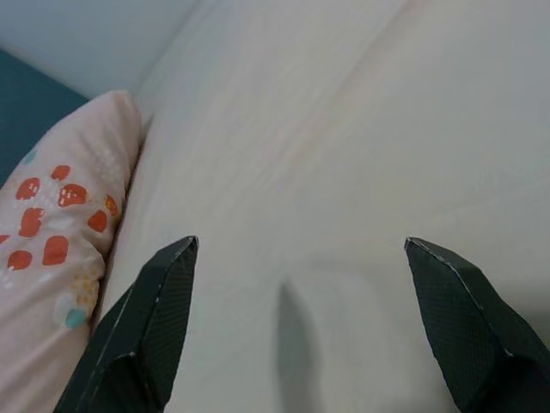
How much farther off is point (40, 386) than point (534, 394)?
Approximately 24.1 cm.
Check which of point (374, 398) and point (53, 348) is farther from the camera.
Point (53, 348).
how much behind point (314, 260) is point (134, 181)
Approximately 38.7 cm.
